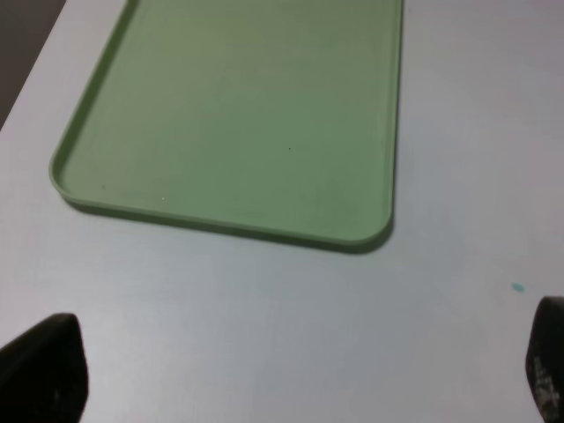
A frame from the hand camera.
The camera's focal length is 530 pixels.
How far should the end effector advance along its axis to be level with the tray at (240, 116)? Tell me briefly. 13.4 inches more.
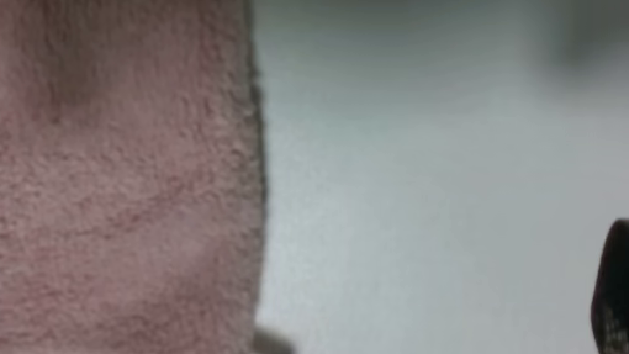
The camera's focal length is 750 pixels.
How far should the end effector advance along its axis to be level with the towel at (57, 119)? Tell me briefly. 2.0 inches more.
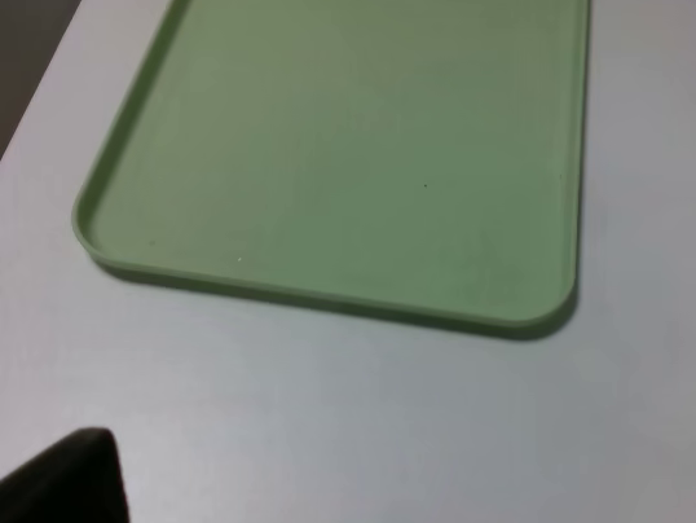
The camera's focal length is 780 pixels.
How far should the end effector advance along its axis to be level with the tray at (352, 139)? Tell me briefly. 13.4 inches more.
